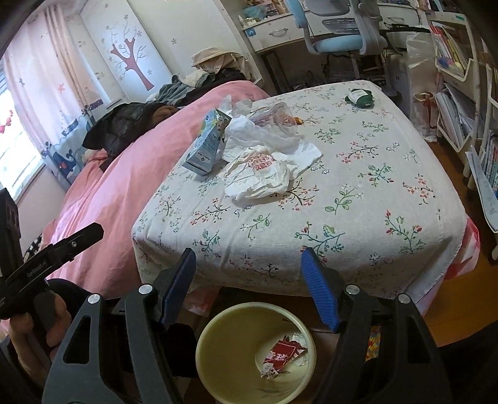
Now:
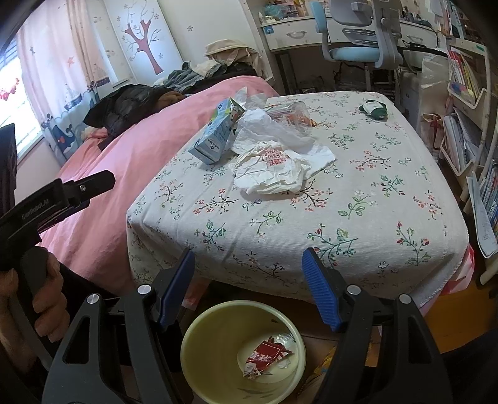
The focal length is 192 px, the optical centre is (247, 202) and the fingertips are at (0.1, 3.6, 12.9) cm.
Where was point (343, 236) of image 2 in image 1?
[330, 232]
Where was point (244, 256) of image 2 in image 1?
[239, 260]
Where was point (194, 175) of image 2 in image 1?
[190, 187]
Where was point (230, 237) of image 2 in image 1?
[224, 244]
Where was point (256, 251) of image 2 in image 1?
[250, 255]
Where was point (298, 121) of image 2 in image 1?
[282, 122]
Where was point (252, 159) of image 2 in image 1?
[239, 167]
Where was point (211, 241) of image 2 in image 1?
[208, 249]
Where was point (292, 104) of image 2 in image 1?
[273, 106]
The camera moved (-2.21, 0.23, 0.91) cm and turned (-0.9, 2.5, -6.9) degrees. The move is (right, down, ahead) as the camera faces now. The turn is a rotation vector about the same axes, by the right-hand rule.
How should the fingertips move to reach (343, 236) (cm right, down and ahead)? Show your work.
In image 1: (330, 232)
Lens distortion: too large to triangulate
Estimated depth ~ 15.4 cm
Right of the camera ~ 8.5 cm
Down from the camera ~ 3.1 cm
Offset = (right, down, depth) - fingertips = (8.5, 3.1, 15.4) - (0.1, 3.6, 12.9) = (8.4, -0.5, 2.5) cm
Between the fingers? no
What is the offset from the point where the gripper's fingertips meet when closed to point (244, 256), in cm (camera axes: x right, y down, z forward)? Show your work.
In image 1: (239, 260)
Lens distortion: small
Corrected for the turn = (239, 260) rotated by (0.9, -2.5, 6.9) degrees = (224, 255)
Parallax in x = 224 - 244 = -20 px
Pixels from centre = 224 - 247 = -23 px
Depth = (focal length * move right - pixels from centre * move ahead) / parallax = (192 * (-2.21) - (-23) * 0.91) / (-20) = (-424.32 - (-20.93)) / (-20) = -403.39 / (-20) = 20.2 cm
Right of the camera ~ -0.4 cm
Down from the camera ~ 5.8 cm
Offset = (right, down, depth) - fingertips = (-0.4, 5.8, 20.2) - (0.1, 3.6, 12.9) = (-0.5, 2.2, 7.3) cm
Between the fingers? no
